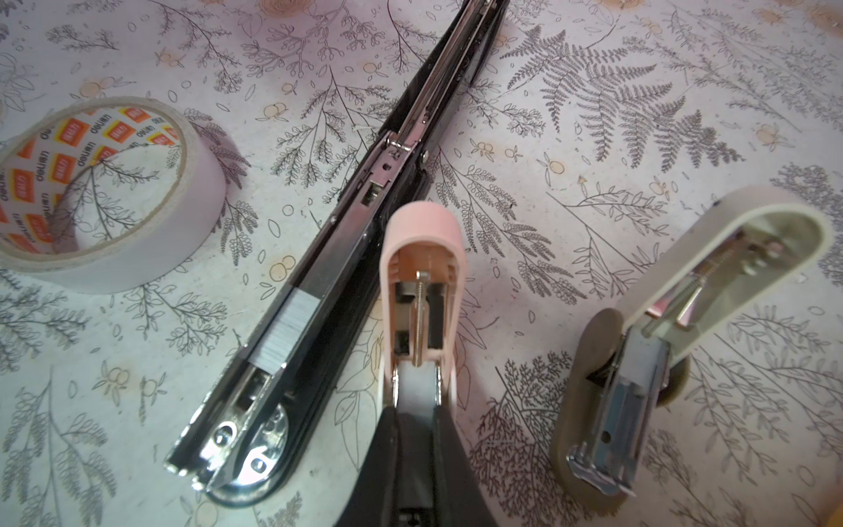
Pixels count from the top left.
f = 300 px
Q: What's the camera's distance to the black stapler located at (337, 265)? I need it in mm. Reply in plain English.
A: From the viewpoint of this photo, the black stapler located at (337, 265) is 115 mm away.
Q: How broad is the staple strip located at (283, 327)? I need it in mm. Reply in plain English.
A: The staple strip located at (283, 327) is approximately 11 mm in width.
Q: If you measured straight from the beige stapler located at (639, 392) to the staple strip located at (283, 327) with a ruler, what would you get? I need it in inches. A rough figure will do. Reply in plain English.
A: The estimated distance from the staple strip located at (283, 327) to the beige stapler located at (639, 392) is 5 in.
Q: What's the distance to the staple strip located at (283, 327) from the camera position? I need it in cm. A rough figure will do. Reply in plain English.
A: Looking through the camera, the staple strip located at (283, 327) is about 10 cm away.
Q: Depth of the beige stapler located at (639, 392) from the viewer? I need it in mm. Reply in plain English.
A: From where the picture was taken, the beige stapler located at (639, 392) is about 106 mm away.
